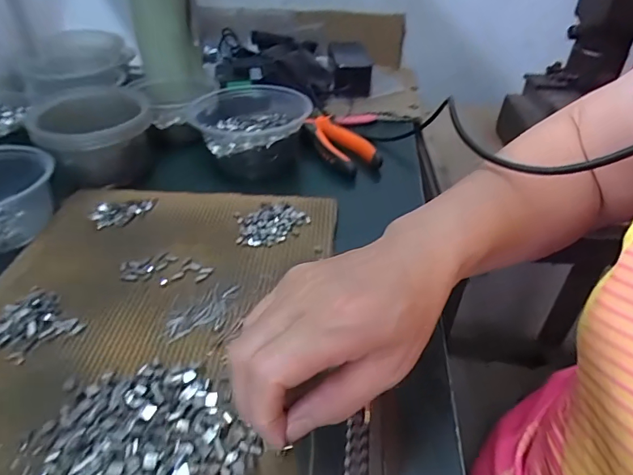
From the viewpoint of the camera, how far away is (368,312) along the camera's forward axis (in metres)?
0.197

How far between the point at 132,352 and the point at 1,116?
1.168ft

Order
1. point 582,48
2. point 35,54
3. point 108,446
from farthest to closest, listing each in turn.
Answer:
point 35,54, point 582,48, point 108,446

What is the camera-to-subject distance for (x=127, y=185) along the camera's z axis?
47.9cm

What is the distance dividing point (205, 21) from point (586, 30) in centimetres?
52.9

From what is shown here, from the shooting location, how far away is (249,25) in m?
0.753

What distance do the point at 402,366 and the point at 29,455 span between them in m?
0.210

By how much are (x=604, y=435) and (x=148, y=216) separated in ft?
1.236

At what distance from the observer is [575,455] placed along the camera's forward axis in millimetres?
213

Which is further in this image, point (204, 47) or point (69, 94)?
point (204, 47)

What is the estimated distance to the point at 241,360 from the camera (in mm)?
196

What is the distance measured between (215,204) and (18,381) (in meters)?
0.211

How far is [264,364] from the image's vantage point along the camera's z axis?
188 mm

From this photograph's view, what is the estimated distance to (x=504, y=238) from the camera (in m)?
0.276

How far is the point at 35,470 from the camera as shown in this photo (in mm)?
234

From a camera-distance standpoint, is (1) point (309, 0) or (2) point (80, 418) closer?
(2) point (80, 418)

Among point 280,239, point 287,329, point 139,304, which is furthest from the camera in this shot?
point 280,239

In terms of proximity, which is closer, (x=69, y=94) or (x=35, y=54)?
(x=69, y=94)

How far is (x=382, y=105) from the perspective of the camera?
666mm

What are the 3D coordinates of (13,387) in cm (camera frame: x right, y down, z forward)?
(-19.0, 9.4, 27.5)

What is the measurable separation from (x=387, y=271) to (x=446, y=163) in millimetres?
367

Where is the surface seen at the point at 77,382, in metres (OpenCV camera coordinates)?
(-0.150, 0.091, 0.275)

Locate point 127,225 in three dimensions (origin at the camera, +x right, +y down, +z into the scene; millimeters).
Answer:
(-174, -11, 404)
